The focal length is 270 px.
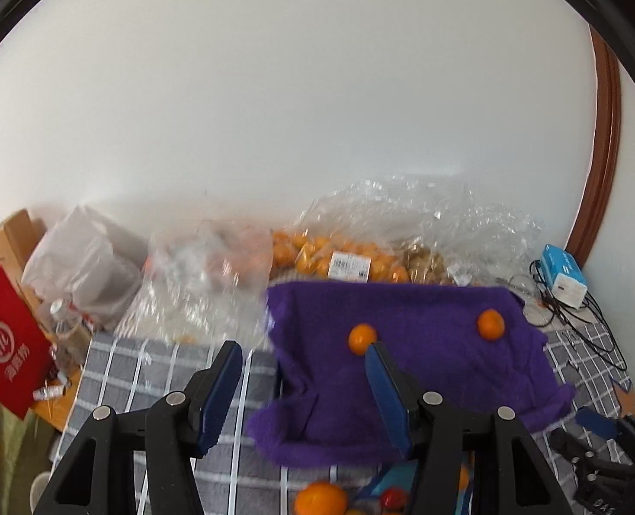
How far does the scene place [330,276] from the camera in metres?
0.375

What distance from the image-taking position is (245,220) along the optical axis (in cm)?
45.0

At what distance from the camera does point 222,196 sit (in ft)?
1.417

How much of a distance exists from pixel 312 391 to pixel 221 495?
0.134 m

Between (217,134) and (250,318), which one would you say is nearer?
(250,318)

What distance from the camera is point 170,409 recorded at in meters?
0.060

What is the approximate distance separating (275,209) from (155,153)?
0.244 metres

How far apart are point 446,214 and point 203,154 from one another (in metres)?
0.415

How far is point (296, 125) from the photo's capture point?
1.227 feet

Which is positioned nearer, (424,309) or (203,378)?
(203,378)

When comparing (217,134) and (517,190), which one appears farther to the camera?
(517,190)

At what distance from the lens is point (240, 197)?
1.424ft

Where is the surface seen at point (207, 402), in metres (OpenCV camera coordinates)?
(-0.033, 0.044, 0.067)

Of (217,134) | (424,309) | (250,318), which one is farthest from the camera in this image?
(217,134)

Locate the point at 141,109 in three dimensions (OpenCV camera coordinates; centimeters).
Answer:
(-29.7, -26.6, 33.2)

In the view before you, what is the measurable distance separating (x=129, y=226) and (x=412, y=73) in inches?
23.56

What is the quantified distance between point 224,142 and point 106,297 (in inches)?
13.77

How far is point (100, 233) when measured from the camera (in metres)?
0.349

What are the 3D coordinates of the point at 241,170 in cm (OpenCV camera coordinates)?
(-12.3, -14.5, 41.0)

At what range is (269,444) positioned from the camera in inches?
6.32

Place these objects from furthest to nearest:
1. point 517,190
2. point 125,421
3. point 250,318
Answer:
point 517,190
point 250,318
point 125,421

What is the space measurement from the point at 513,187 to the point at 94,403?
2.443 ft

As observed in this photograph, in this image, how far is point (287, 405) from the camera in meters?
0.196
